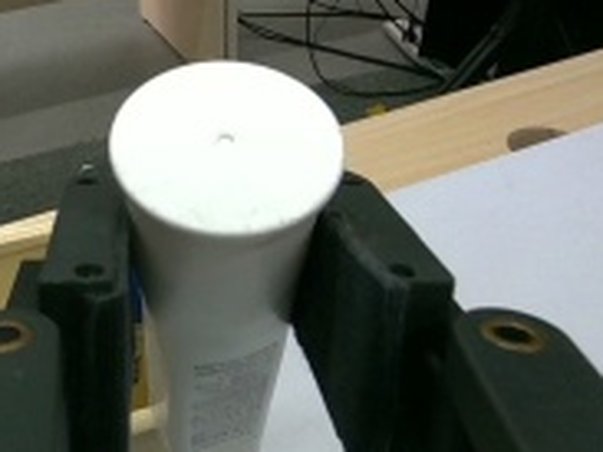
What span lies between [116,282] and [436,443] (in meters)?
0.037

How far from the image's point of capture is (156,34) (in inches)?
85.15

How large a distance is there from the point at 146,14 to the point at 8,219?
0.987 m

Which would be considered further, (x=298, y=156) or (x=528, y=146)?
(x=528, y=146)

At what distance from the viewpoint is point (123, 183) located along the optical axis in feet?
0.273

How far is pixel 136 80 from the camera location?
6.371 feet

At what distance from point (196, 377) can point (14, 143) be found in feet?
5.682

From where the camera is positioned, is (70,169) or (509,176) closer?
(509,176)

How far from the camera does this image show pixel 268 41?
2033mm

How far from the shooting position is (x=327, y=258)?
0.091 meters

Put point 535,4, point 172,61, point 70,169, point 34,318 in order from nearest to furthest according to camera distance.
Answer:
point 34,318, point 535,4, point 70,169, point 172,61

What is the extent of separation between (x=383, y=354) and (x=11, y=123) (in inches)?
73.11

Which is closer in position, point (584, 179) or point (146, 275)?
point (146, 275)

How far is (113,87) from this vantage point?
1.907m

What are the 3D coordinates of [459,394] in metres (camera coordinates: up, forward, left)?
(-0.015, 0.072, -0.014)

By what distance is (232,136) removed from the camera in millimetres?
89

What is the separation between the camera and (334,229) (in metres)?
0.090

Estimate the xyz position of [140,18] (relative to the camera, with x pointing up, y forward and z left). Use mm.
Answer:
(680, 2257, 525)

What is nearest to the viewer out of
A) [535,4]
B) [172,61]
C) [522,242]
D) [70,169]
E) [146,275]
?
[146,275]

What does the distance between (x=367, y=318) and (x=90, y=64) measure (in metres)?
2.087

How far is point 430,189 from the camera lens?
16.91 inches

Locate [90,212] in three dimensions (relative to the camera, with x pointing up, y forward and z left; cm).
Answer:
(0.2, 8.9, 2.7)
